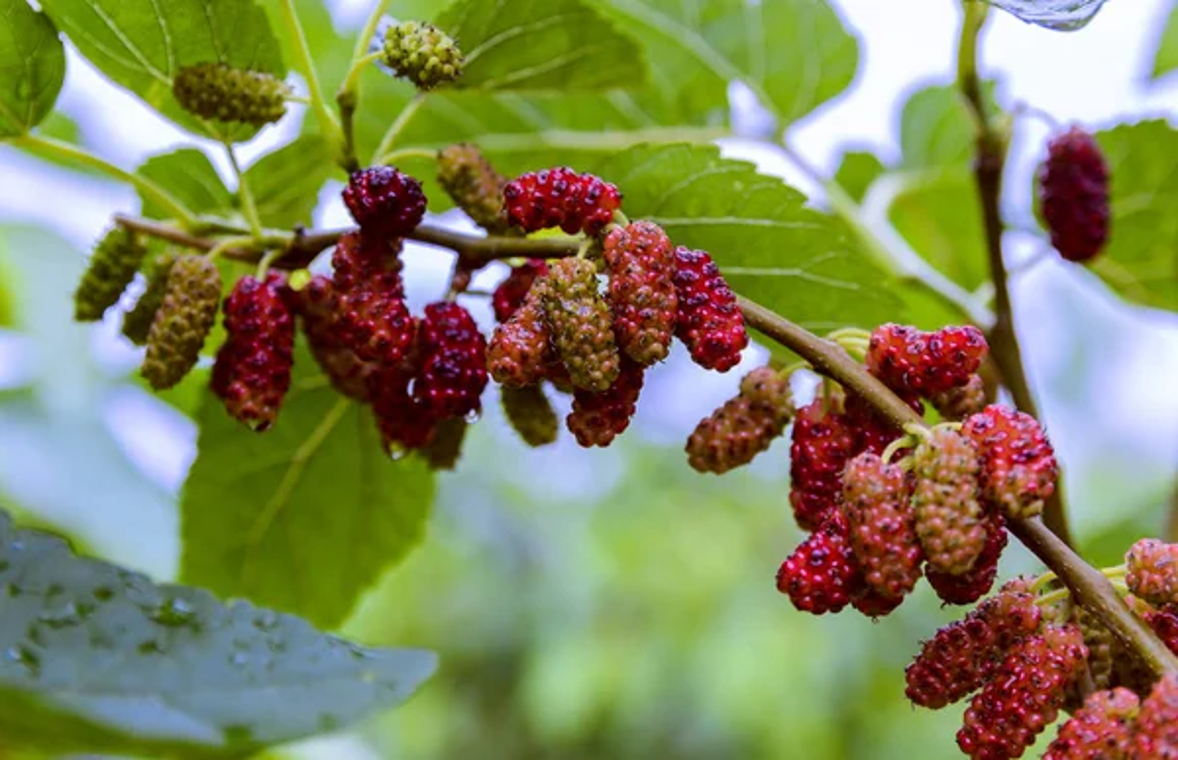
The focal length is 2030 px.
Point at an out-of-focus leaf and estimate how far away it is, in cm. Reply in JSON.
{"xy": [754, 232], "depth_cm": 33.8}
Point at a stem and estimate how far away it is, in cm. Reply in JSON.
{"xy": [110, 171], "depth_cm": 34.2}
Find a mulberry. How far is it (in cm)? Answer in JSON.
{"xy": [256, 352], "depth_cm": 31.7}
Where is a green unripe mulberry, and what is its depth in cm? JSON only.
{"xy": [181, 321], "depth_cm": 31.5}
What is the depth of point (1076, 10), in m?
0.296
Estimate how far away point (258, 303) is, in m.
0.320
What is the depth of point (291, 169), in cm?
37.8
